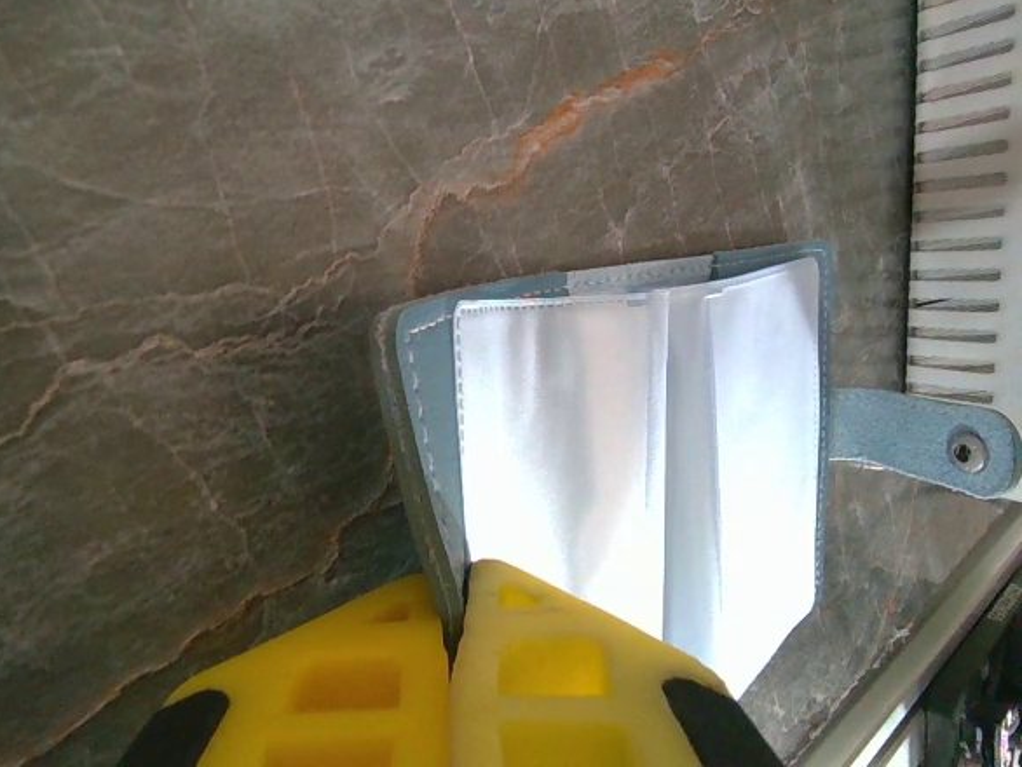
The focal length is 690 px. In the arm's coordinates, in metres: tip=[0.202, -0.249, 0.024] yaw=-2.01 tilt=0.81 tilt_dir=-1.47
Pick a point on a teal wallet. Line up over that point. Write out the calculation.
Teal wallet: pixel (604, 454)
Going straight down, the gripper lands at: (397, 571)
Gap right in the picture ≈ 0.040 m
Gap up in the picture ≈ 0.014 m
Picture right, in the arm's axes = (cos(yaw), sin(yaw)) = (cos(-2.01), sin(-2.01)) = (-0.425, -0.905)
Picture up, in the arm's axes = (-sin(yaw), cos(yaw)) = (0.905, -0.425)
Move = gap right × picture right + gap up × picture up = 0.040 × (-0.425, -0.905) + 0.014 × (0.905, -0.425) = (-0.004, -0.042) m
Goal = tip + move = (0.202, -0.249) + (-0.004, -0.042) = (0.198, -0.291) m
Distance to move = √((-0.004)² + (-0.042)²) = 0.042 m
Lined up before the move (within 0.02 m)? 0.042 ≥ 0.02, so no
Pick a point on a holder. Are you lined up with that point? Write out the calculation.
Holder: pixel (961, 140)
Going straight down, the gripper lands at: (397, 571)
Gap right in the picture ≈ 0.205 m
Gap up in the picture ≈ 0.090 m
Picture right, in the arm's axes = (cos(yaw), sin(yaw)) = (cos(-2.01), sin(-2.01)) = (-0.425, -0.905)
Picture up, in the arm's axes = (-sin(yaw), cos(yaw)) = (0.905, -0.425)
Move = gap right × picture right + gap up × picture up = 0.205 × (-0.425, -0.905) + 0.090 × (0.905, -0.425) = (-0.006, -0.224) m
Goal = tip + move = (0.202, -0.249) + (-0.006, -0.224) = (0.196, -0.473) m
Distance to move = √((-0.006)² + (-0.224)²) = 0.224 m
Lined up (within 0.02 m)? 0.224 ≥ 0.02, so no
